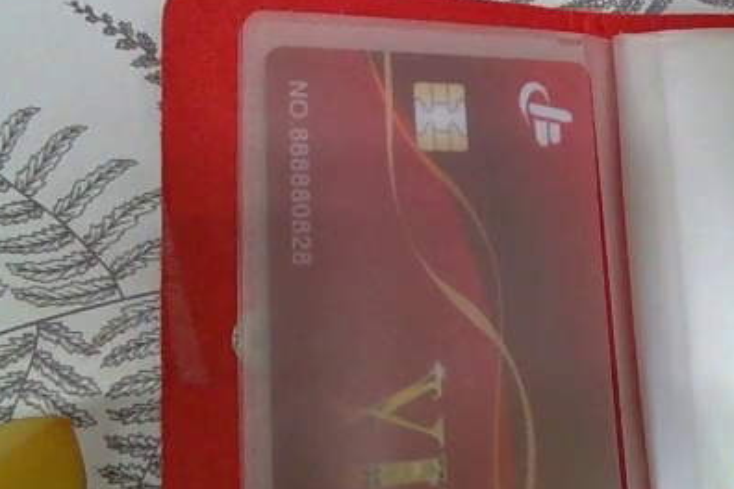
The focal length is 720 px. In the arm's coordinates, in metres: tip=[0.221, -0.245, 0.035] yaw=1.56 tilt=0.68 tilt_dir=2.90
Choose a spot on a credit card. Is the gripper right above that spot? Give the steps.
Credit card: at (434, 351)
Spot straight below the gripper: (404, 436)
Offset right in the picture ≈ 0.005 m
Offset up in the picture ≈ 0.012 m
Picture right, in the arm's axes = (cos(yaw), sin(yaw)) = (cos(1.56), sin(1.56)) = (0.011, 1.000)
Picture up, in the arm's axes = (-sin(yaw), cos(yaw)) = (-1.000, 0.011)
Move = offset right × picture right + offset up × picture up = 0.005 × (0.011, 1.000) + 0.012 × (-1.000, 0.011) = (-0.012, 0.005) m
New position = tip + move = (0.221, -0.245) + (-0.012, 0.005) = (0.209, -0.240) m
Length of the move = √((-0.012)² + 0.005²) = 0.013 m
Lined up (within 0.02 m)? 0.013 < 0.02, so yes
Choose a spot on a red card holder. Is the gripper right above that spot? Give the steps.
Red card holder: at (202, 295)
Spot straight below the gripper: (404, 436)
Offset right in the picture ≈ -0.029 m
Offset up in the picture ≈ 0.021 m
Picture right, in the arm's axes = (cos(yaw), sin(yaw)) = (cos(1.56), sin(1.56)) = (0.011, 1.000)
Picture up, in the arm's axes = (-sin(yaw), cos(yaw)) = (-1.000, 0.011)
Move = offset right × picture right + offset up × picture up = -0.029 × (0.011, 1.000) + 0.021 × (-1.000, 0.011) = (-0.021, -0.029) m
New position = tip + move = (0.221, -0.245) + (-0.021, -0.029) = (0.200, -0.274) m
Length of the move = √((-0.021)² + (-0.029)²) = 0.036 m
Lined up (within 0.02 m)? 0.036 ≥ 0.02, so no
